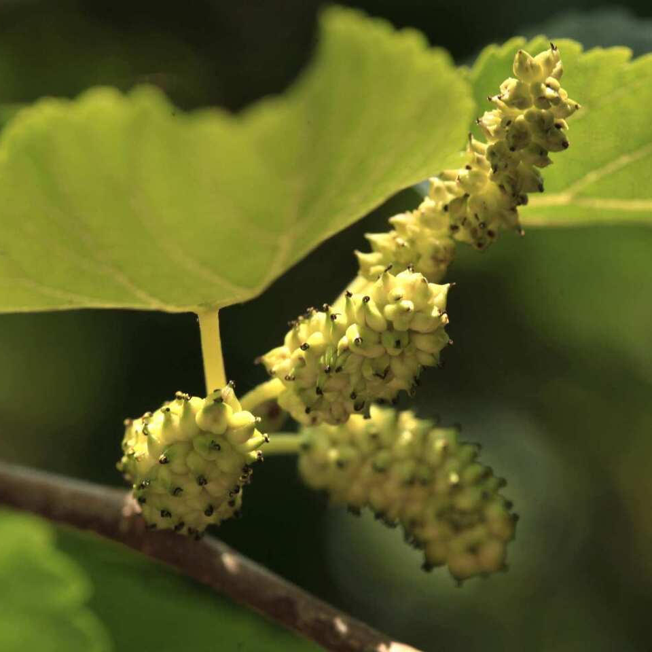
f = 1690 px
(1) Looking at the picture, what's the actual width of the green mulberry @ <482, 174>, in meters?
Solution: Somewhere near 0.008 meters.
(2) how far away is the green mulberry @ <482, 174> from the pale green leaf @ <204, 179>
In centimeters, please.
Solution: Roughly 3.2 centimeters in a straight line.
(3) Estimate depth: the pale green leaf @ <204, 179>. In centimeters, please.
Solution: The camera is 12.8 centimeters from the pale green leaf @ <204, 179>.
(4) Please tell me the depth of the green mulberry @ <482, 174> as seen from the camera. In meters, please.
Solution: It's 0.149 meters away.
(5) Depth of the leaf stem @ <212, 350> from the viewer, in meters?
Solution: Depth: 0.155 meters.
